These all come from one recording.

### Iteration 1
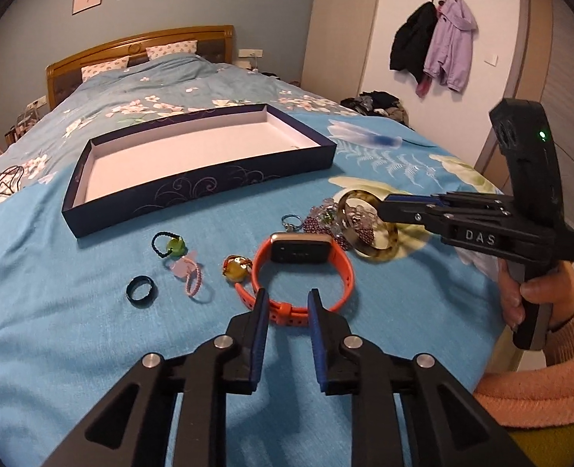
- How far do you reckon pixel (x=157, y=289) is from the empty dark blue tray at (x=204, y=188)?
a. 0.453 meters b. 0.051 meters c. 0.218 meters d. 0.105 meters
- d
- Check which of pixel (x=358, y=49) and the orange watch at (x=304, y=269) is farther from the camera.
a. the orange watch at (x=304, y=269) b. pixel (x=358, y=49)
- b

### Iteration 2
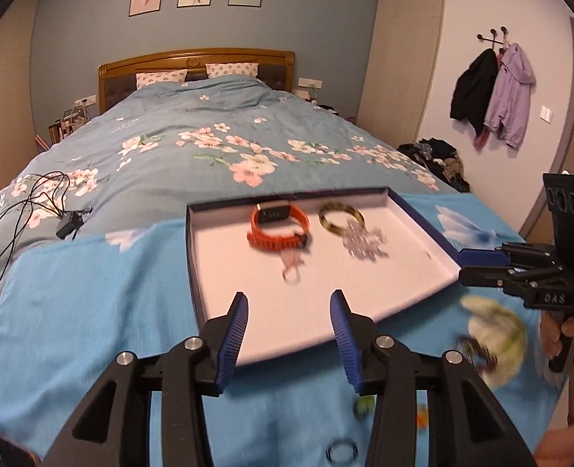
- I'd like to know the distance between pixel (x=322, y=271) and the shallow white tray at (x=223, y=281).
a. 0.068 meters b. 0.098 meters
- b
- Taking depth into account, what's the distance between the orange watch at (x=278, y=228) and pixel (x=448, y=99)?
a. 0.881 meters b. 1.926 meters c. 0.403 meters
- b

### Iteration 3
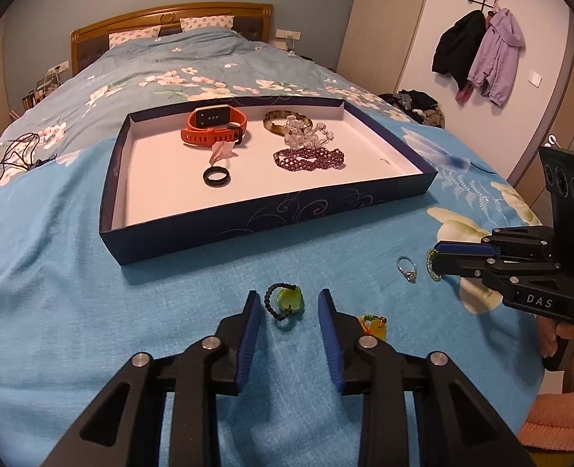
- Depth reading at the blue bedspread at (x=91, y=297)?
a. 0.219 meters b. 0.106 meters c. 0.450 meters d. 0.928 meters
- b

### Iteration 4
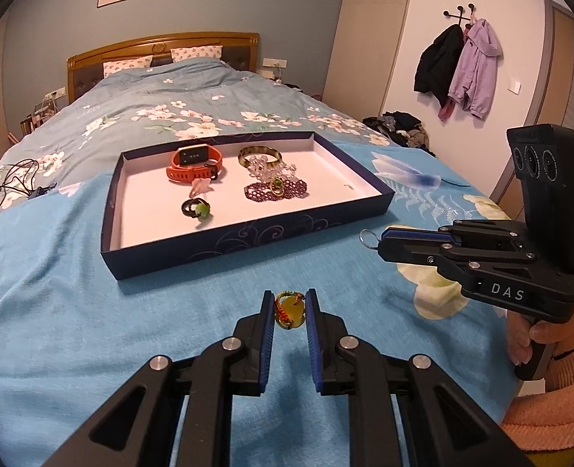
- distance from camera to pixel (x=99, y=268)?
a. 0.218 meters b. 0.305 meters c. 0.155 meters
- c

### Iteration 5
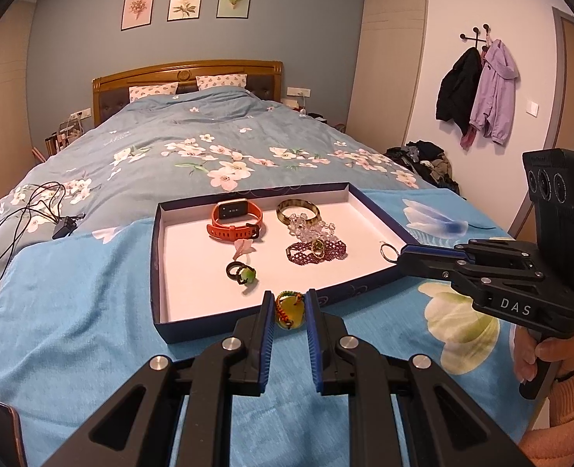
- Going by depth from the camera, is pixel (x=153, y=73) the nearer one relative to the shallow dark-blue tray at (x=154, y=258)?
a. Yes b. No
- b
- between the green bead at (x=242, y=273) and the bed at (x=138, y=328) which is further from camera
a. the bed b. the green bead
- b

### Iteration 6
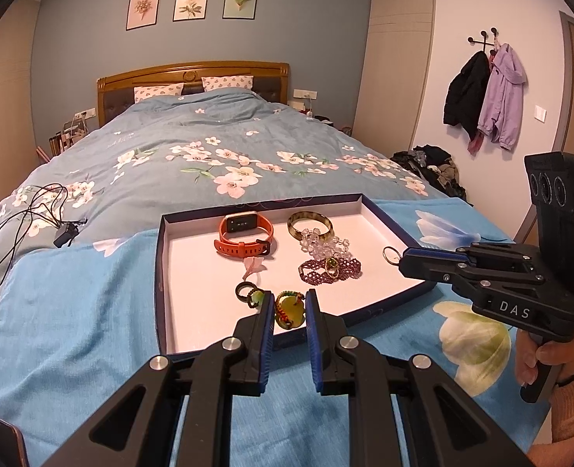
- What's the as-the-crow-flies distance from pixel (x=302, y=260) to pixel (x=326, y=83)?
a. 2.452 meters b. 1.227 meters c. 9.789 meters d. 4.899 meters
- a
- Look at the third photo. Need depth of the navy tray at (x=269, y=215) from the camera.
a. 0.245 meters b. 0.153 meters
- b
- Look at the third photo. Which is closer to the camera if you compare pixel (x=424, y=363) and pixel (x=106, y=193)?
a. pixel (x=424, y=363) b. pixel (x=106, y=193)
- a
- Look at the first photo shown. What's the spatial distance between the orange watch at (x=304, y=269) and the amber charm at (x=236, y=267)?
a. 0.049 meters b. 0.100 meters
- a
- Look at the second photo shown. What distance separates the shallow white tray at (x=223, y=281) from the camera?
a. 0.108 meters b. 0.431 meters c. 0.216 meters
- c
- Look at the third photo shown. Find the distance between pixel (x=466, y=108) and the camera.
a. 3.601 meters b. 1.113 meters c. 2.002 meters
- b
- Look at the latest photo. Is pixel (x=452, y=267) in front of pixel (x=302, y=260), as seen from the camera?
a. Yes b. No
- a
